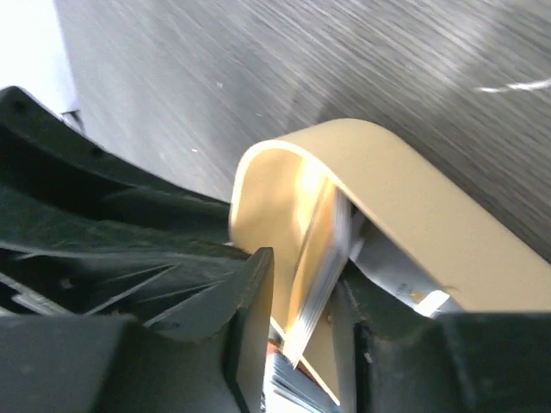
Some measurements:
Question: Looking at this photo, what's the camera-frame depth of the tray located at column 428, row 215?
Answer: around 10.4 cm

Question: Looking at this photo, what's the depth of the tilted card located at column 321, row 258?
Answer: around 12.0 cm

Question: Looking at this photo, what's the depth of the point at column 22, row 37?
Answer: around 48.1 cm

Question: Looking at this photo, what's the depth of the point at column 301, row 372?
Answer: around 27.4 cm

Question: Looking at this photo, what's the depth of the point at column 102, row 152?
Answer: around 17.5 cm

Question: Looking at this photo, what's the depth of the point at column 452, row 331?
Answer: around 3.2 cm

